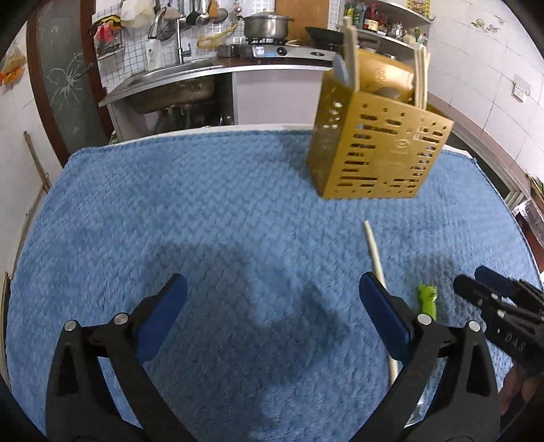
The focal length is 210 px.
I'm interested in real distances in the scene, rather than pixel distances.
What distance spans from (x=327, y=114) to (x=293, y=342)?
213 millimetres

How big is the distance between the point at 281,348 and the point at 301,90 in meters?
1.167

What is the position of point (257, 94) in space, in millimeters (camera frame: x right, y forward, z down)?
(-70, 911, -607)

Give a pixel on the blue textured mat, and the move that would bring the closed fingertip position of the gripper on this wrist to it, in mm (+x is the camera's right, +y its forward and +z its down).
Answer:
(203, 211), offset (-71, 84, -41)

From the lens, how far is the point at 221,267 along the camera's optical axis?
0.176 meters

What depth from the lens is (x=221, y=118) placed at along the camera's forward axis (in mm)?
1183

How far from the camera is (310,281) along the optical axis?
0.563 ft

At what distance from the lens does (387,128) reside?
6.52 inches

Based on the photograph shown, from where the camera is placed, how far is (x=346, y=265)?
18.3 centimetres

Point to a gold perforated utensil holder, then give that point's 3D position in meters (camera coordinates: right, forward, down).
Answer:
(379, 146), at (0.108, 0.183, -0.071)

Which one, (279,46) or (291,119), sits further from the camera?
(291,119)

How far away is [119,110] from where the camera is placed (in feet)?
2.187

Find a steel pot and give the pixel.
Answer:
[266, 25]

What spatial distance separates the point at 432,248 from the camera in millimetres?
198

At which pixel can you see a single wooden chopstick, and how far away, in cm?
(374, 251), 18.8 cm

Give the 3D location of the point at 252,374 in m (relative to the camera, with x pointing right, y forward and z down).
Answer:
(-0.014, 0.121, 0.114)

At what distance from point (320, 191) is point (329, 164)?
0.040 metres

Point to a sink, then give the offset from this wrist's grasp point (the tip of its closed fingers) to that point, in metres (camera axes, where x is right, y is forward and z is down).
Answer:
(170, 85), offset (-0.453, 0.596, -0.624)

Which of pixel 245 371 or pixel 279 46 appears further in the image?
pixel 279 46

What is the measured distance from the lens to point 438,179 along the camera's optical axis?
0.961 ft

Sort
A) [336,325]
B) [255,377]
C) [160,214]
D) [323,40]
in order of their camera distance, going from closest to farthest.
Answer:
[255,377] → [336,325] → [160,214] → [323,40]

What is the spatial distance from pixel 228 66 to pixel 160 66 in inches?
24.19
